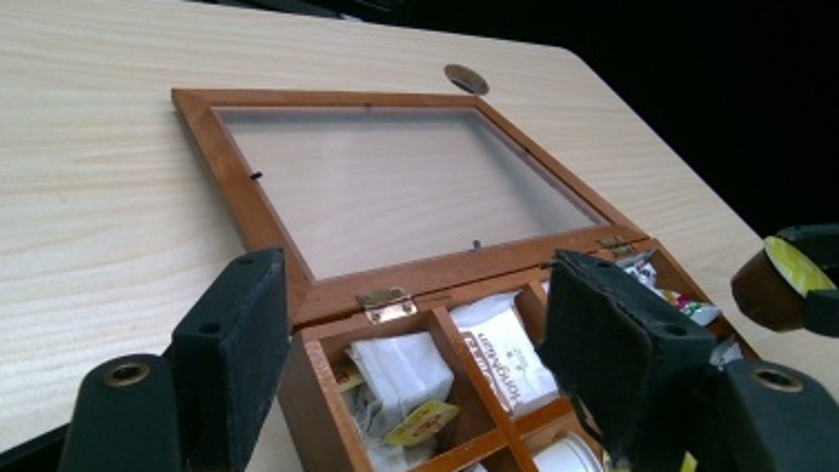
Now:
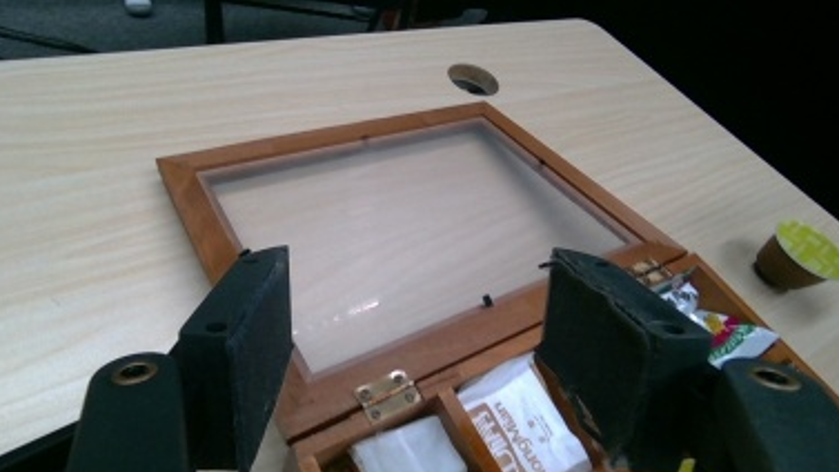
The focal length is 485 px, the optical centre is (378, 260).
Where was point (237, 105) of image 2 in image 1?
[248, 60]
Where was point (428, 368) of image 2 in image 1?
[424, 288]
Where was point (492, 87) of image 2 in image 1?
[482, 90]
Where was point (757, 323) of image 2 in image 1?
[704, 301]
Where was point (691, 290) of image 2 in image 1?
[650, 269]
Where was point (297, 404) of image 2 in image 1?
[303, 299]
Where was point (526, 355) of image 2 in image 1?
[509, 293]
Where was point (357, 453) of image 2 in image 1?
[356, 350]
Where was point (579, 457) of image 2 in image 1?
[550, 387]
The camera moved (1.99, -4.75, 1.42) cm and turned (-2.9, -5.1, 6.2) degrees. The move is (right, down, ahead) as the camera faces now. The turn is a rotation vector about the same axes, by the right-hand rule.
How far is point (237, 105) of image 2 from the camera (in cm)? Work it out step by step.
In image 1: (248, 60)
Lens distortion: small
Corrected for the turn = (248, 60) rotated by (2.9, 5.1, -6.2) degrees = (269, 48)
Parallax in y = 48 − 105 = -57 px
Pixels from centre = 48 − 260 = -212 px
Depth = (focal length × move down − pixels from centre × move ahead) ÷ parallax = (485 × (-4.75) − (-212) × 1.42) ÷ (-57) = (-2303.75 − (-301.04)) ÷ (-57) = -2002.71 ÷ (-57) = 35.1 cm
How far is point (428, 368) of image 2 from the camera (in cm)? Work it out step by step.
In image 1: (424, 288)
Lens distortion: small
Corrected for the turn = (424, 288) rotated by (2.9, 5.1, -6.2) degrees = (469, 256)
Parallax in y = 256 − 368 = -112 px
Pixels from centre = 256 − 260 = -4 px
Depth = (focal length × move down − pixels from centre × move ahead) ÷ parallax = (485 × (-4.75) − (-4) × 1.42) ÷ (-112) = (-2303.75 − (-5.68)) ÷ (-112) = -2298.07 ÷ (-112) = 20.5 cm
